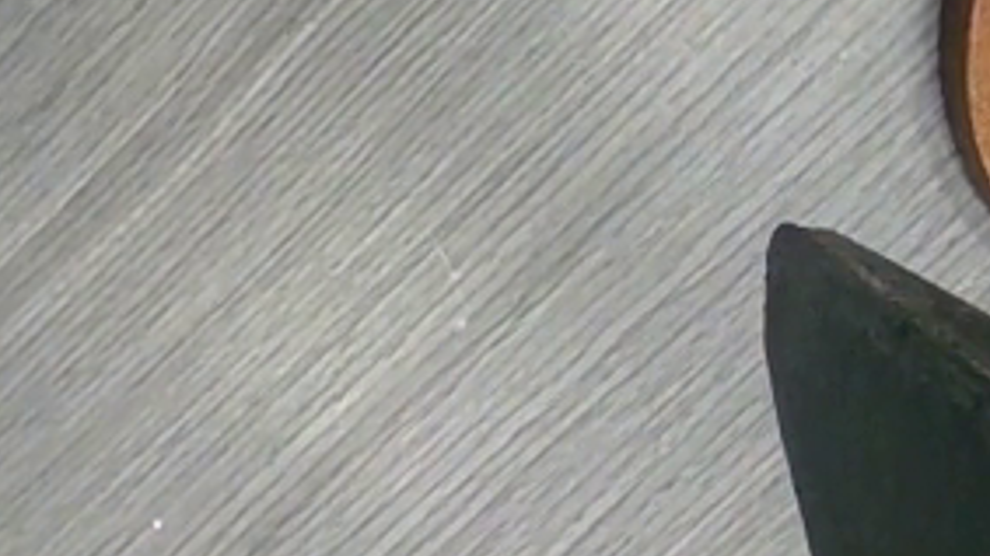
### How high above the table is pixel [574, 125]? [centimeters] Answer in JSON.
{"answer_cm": 0.0}

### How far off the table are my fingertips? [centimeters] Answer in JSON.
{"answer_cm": 11.0}

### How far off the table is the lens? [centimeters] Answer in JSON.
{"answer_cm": 25.0}

